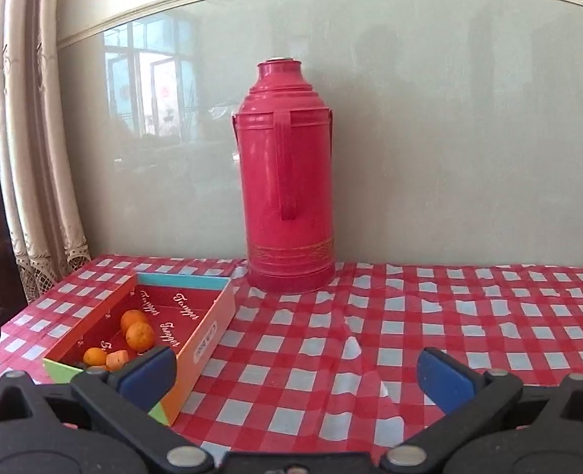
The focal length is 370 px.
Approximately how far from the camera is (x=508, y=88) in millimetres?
538

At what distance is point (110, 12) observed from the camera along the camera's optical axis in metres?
0.65

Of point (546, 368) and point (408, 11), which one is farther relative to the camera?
point (408, 11)

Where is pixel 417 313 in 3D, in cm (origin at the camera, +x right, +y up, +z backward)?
(18.0, -10.7, -50.3)

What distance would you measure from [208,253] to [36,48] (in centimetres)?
64.3

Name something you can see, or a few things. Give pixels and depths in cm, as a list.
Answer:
- checked cloth [481,322]: 46.2 cm
- oranges [141,335]: 43.3 cm

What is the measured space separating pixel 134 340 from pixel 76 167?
57.5cm

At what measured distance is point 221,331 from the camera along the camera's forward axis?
47.8 centimetres

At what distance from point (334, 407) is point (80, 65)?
0.87m

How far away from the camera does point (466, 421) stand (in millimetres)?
63

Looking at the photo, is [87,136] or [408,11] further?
[87,136]

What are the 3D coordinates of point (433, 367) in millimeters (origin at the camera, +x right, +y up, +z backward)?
(48, -43, -114)

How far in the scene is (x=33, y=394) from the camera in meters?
0.07

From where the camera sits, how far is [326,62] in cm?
60.3

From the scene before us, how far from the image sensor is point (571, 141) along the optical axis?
20.88 inches

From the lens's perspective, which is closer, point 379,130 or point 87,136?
point 379,130

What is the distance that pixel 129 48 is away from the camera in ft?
2.21

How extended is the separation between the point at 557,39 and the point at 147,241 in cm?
94.7
